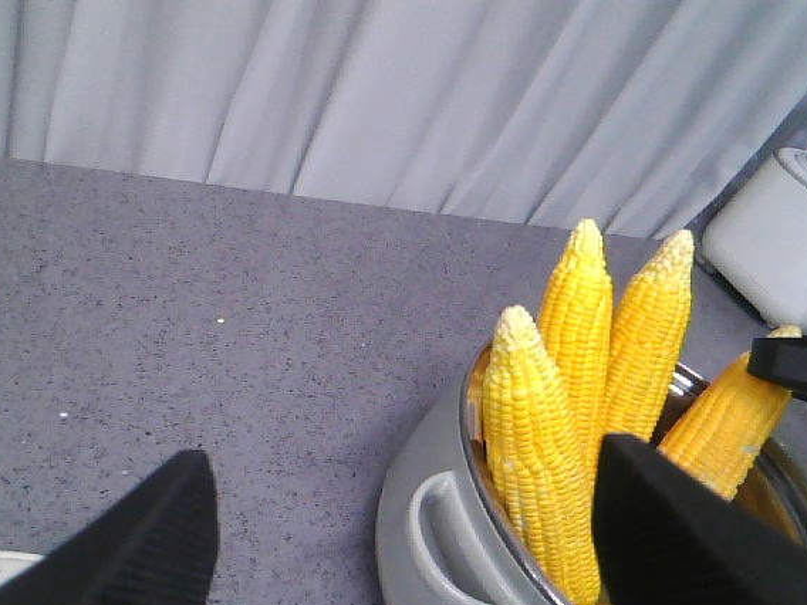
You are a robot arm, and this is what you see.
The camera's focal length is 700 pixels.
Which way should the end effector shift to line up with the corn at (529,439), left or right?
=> With respect to the fingers, the corn at (529,439) is located on the right.
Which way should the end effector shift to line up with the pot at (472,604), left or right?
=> With respect to the fingers, the pot at (472,604) is located on the right.
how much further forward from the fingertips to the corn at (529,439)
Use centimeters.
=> For the fingertips to be even with the corn at (529,439), the arm must advance 17.6 cm.
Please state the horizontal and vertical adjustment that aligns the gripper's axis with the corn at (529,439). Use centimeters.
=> To line the gripper up with the corn at (529,439) in its own frame, it should move 6.1 cm right and 10.2 cm down.
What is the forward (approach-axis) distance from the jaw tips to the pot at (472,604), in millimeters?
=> For the fingertips to be even with the pot at (472,604), the arm must advance 125 mm.
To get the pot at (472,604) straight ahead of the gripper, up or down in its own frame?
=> In the tool frame, pointing straight at the pot at (472,604) requires the gripper to move down.
